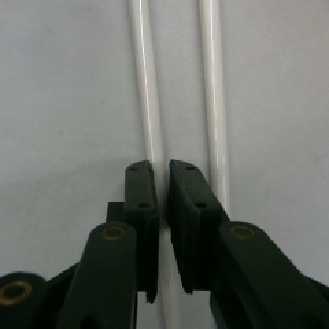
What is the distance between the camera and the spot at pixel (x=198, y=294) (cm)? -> That's 10.1 centimeters.
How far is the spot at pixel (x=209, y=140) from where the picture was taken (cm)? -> 11.4 centimeters.
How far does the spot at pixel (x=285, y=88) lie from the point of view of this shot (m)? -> Somewhere near 0.118 meters.
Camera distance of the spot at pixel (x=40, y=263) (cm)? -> 10.5 centimeters from the camera.
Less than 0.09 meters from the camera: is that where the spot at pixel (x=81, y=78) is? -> No
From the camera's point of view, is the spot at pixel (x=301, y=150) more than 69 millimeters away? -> Yes
